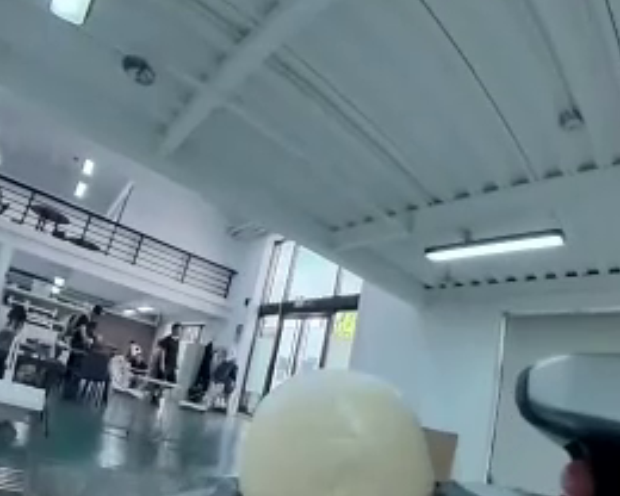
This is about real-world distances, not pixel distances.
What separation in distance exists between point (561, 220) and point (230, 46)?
2.75 m

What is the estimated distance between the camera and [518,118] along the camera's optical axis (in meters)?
1.90

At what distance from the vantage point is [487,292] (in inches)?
167.93

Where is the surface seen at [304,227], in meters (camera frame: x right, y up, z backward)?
(-0.059, 0.205, -3.615)

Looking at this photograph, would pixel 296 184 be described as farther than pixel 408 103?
Yes

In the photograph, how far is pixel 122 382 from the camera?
11.788 ft

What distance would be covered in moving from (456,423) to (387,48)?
408.7 centimetres

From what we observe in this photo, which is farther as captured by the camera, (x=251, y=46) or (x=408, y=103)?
(x=408, y=103)

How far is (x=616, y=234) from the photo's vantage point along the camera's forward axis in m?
2.56

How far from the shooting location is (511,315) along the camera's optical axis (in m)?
4.03

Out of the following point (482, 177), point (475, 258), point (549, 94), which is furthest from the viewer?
point (475, 258)

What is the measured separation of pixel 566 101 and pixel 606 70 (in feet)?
0.94

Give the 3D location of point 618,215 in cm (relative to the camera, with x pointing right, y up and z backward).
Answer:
(242.0, 35.3, -233.7)

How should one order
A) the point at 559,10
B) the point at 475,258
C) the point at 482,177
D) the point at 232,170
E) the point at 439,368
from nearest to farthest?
the point at 559,10
the point at 482,177
the point at 232,170
the point at 475,258
the point at 439,368

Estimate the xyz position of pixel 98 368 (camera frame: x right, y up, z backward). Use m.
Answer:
(-2.727, -1.451, -4.085)

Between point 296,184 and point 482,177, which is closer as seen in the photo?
point 482,177

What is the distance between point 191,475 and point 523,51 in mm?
3632

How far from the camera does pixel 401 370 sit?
15.572 ft

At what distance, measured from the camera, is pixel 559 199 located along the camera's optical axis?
219.5 centimetres

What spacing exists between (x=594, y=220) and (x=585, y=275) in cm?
123.4

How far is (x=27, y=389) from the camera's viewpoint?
6.003 ft

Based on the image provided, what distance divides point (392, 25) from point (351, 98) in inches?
21.97

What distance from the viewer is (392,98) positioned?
205.8cm
